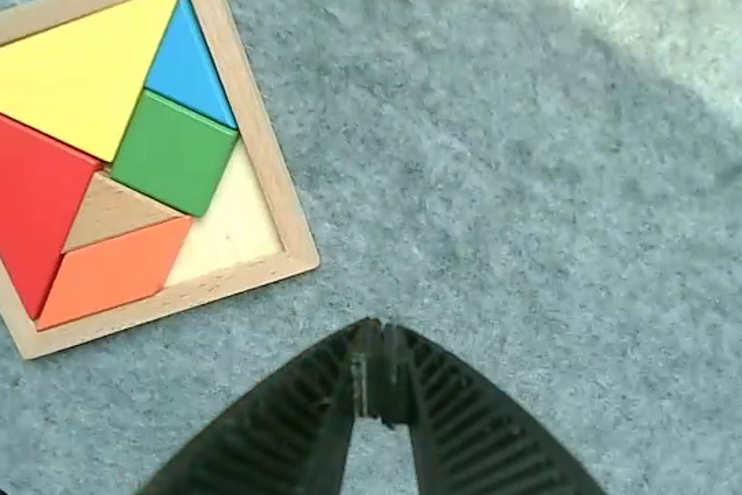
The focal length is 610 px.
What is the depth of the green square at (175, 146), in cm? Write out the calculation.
True size ≈ 3.4 cm
Opposite edges: (153, 197), (192, 112)
Size in pixels = √((192 - 153)² + (197 - 112)²) = 94 px
Distance from the camera = focal length · true size / size in pixels = 610 · 3.4 / 94 = 22.1 cm
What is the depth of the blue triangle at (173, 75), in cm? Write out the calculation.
True size ≈ 2.5 cm
Opposite edges: (145, 86), (211, 61)
Size in pixels = √((211 - 145)² + (86 - 61)²) = 71 px
Distance from the camera = focal length · true size / size in pixels = 610 · 2.5 / 71 = 21.5 cm
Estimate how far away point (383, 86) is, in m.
0.229
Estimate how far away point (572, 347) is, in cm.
25.2
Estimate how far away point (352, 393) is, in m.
0.112
